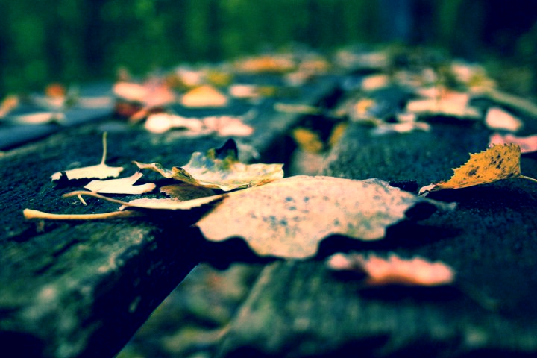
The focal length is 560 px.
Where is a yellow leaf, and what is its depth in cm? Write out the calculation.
Pixel: (483, 168)
Opposite edges: (420, 192), (520, 155)
Apparent size = √((520 - 420)² + (192 - 155)²) = 107 px
Real size ≈ 3.1 cm
Distance = focal length × real size / apparent size = 560 × 3.1 / 107 = 16.2 cm
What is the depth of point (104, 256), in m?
0.14
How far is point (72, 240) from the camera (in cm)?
14.5
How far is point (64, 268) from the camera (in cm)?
13.2
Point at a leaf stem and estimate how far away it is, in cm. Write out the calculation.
Pixel: (77, 216)
Opposite edges: (24, 215), (142, 215)
Apparent size = 142 - 24 = 118 px
Real size ≈ 3.2 cm
Distance = focal length × real size / apparent size = 560 × 3.2 / 118 = 15.2 cm
